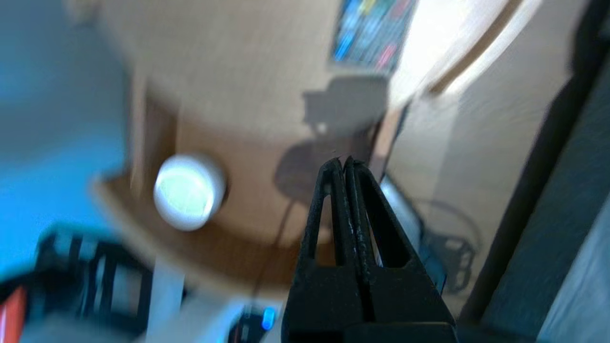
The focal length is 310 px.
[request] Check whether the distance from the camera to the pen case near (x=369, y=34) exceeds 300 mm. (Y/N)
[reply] N
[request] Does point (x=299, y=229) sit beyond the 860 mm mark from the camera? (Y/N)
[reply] N
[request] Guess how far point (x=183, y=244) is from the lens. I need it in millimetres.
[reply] 366
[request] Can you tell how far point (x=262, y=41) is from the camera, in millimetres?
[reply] 241
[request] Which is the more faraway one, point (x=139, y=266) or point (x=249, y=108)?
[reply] point (x=139, y=266)
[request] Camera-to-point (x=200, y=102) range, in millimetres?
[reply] 267
